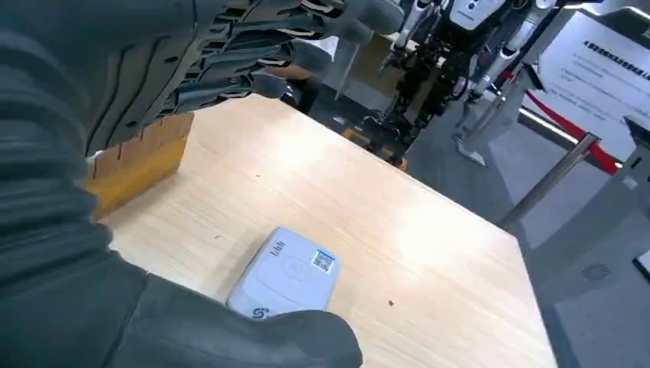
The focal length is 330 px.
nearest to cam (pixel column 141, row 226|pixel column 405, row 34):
Pixel column 141, row 226
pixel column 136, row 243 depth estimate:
12in
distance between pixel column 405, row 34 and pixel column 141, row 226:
83in
